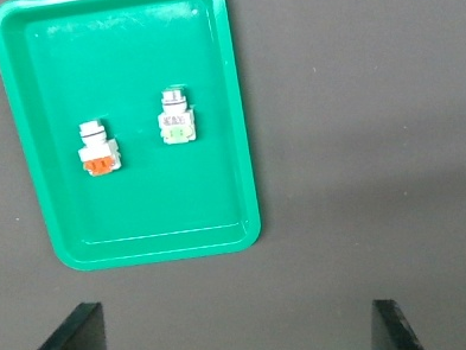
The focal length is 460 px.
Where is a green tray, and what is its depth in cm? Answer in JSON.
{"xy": [84, 55], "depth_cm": 53.9}
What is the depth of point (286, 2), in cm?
52.4
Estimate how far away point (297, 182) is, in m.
0.584
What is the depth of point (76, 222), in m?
0.592
